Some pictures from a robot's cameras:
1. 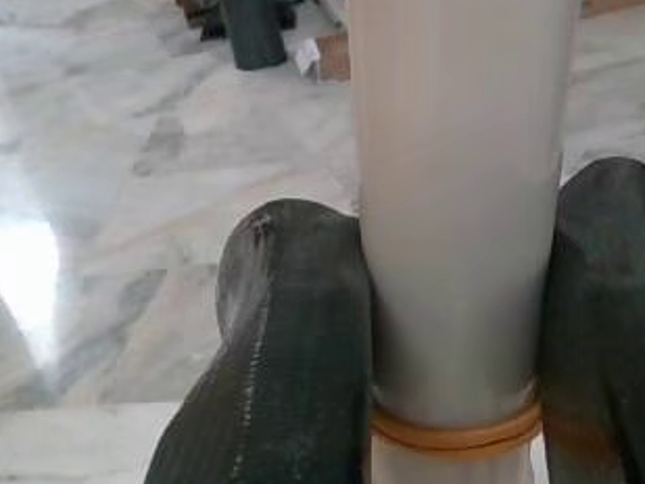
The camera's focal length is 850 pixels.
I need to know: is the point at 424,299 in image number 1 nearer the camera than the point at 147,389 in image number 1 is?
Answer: Yes.
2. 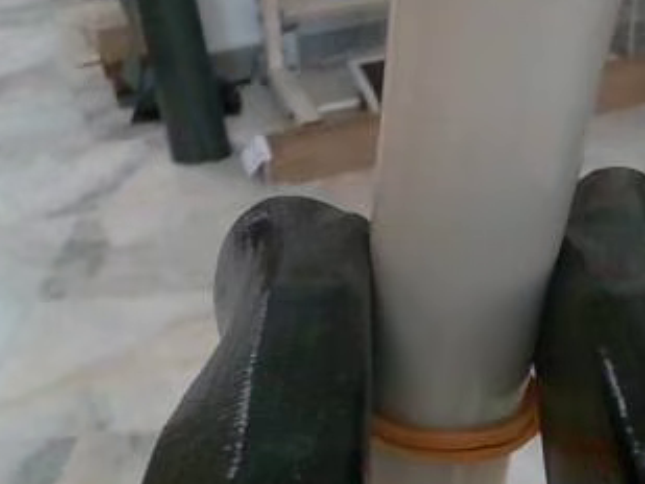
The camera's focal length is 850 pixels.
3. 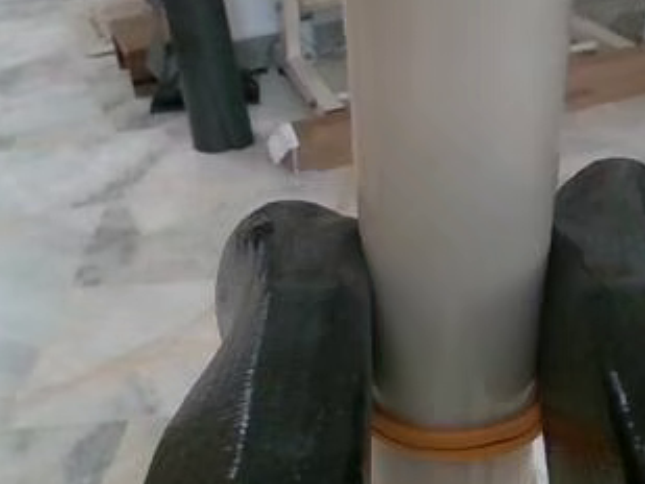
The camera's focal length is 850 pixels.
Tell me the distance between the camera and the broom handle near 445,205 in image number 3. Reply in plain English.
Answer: Roughly 3.1 in from the viewpoint.
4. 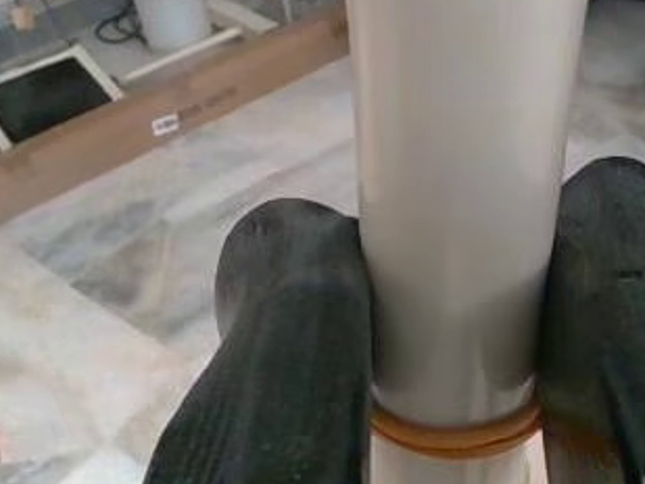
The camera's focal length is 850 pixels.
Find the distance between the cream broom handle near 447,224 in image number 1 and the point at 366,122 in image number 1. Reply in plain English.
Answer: They're about 0.5 in apart.
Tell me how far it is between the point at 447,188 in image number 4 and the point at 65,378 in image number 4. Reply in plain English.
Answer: I get 46.1 in.
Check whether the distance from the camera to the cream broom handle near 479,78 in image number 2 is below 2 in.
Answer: No.
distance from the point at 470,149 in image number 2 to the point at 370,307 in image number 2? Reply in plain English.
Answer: My estimate is 0.8 in.
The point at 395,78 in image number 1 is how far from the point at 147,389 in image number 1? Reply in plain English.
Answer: About 48.0 in apart.
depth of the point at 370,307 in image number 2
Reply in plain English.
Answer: Roughly 3.3 in from the viewpoint.
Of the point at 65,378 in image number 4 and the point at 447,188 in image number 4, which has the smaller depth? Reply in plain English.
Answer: Looks like the point at 447,188 in image number 4.
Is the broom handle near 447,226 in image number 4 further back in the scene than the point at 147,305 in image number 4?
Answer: No.
